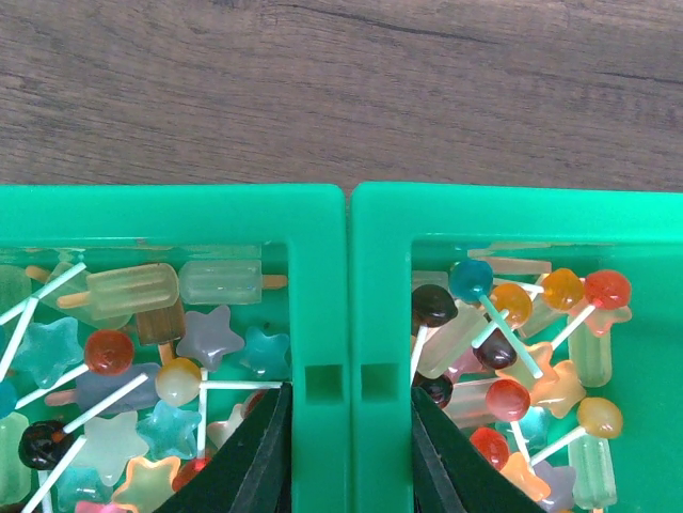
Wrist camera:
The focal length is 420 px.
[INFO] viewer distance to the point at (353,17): 15.6 centimeters
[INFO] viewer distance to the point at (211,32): 14.9 centimeters
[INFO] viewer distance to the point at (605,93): 16.8 centimeters
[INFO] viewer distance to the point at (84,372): 12.6 centimeters
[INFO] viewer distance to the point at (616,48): 17.0 centimeters
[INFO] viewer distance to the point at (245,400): 13.3 centimeters
